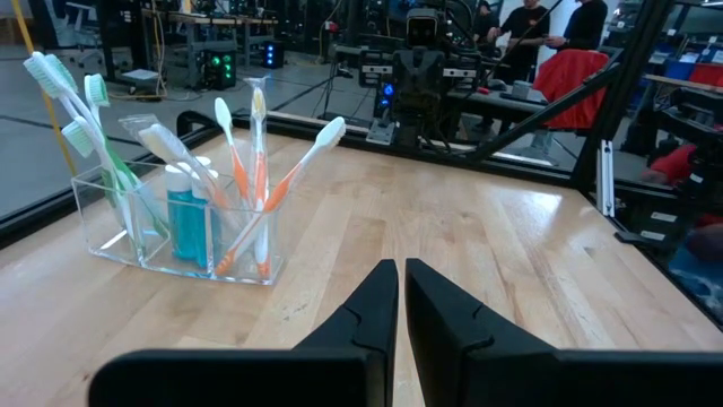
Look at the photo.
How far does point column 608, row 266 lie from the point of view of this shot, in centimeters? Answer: In this image, the depth of point column 608, row 266 is roughly 46.7 cm.
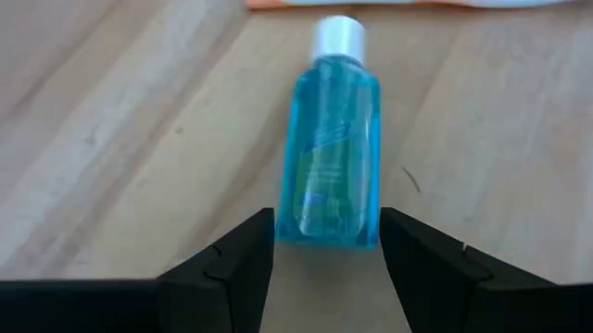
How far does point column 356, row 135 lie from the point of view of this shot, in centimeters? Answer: In this image, the depth of point column 356, row 135 is roughly 10.3 cm.
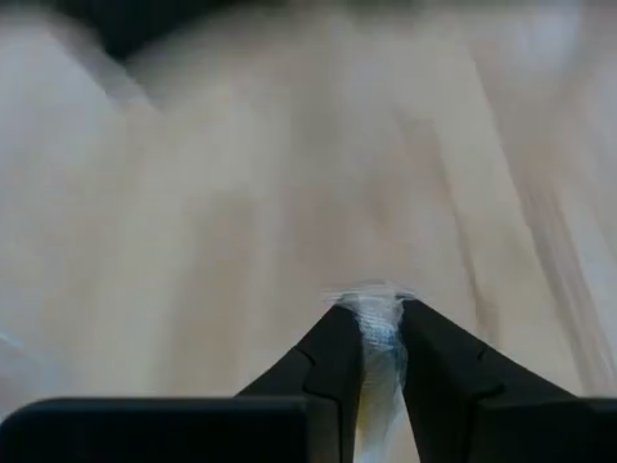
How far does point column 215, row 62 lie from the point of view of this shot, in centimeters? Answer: In this image, the depth of point column 215, row 62 is roughly 38.1 cm.
